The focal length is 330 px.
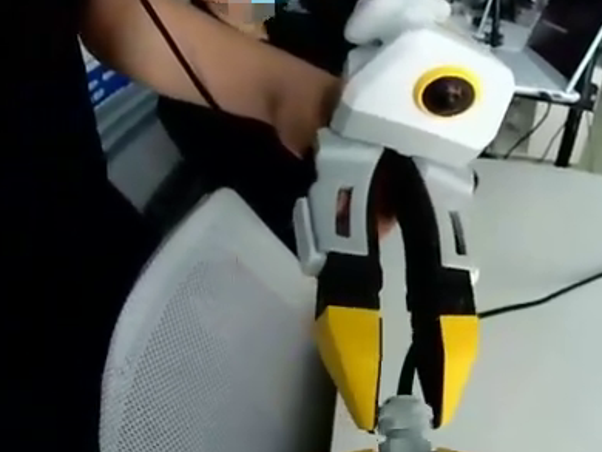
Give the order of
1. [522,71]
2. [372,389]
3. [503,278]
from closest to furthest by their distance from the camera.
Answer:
[372,389] → [503,278] → [522,71]

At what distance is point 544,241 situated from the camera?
13.54 inches

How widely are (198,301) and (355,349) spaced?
0.201 meters

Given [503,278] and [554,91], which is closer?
[503,278]

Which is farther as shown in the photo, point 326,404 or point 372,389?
point 326,404

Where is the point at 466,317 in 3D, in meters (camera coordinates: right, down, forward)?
(0.067, 0.036, 0.117)

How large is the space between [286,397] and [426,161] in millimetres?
253

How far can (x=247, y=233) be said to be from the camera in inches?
12.66

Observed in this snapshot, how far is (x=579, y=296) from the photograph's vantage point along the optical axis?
0.270m

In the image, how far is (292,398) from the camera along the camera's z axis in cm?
28.9

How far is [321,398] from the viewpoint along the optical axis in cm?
29.6

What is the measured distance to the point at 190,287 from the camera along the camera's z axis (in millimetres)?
273

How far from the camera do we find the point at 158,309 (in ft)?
0.801

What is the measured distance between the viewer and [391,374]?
27.5 centimetres

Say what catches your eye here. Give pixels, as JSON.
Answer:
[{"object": "small pale cable gland", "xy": [405, 434]}]

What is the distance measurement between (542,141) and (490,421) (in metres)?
1.970

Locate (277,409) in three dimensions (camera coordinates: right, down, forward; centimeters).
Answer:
(-3.1, 17.1, 27.8)

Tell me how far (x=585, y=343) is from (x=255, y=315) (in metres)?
0.354
